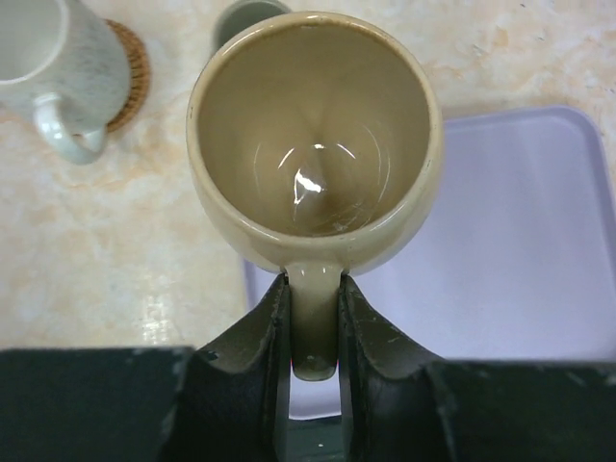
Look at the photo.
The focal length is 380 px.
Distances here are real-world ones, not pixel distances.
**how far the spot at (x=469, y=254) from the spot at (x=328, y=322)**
9.0 inches

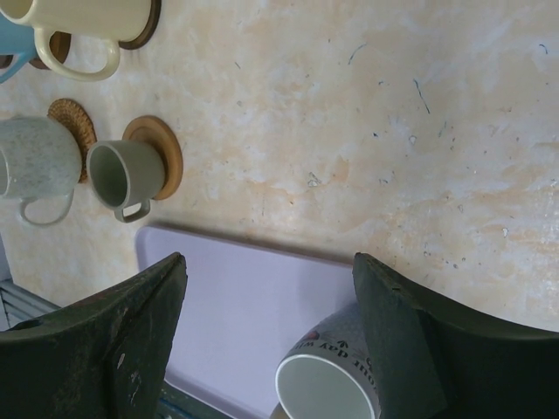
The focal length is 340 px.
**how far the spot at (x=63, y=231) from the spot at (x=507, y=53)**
22.6 inches

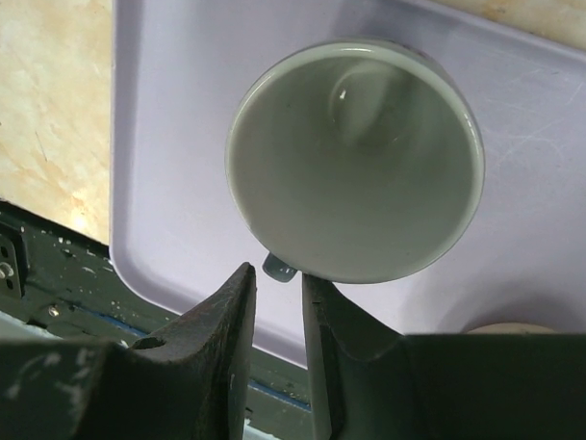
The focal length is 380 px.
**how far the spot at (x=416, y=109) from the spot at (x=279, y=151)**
2.8 inches

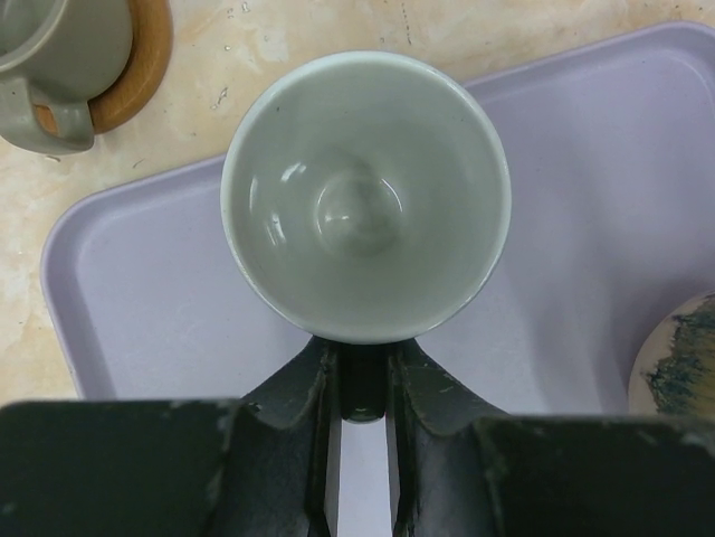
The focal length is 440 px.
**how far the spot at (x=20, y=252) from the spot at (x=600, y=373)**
10.3 inches

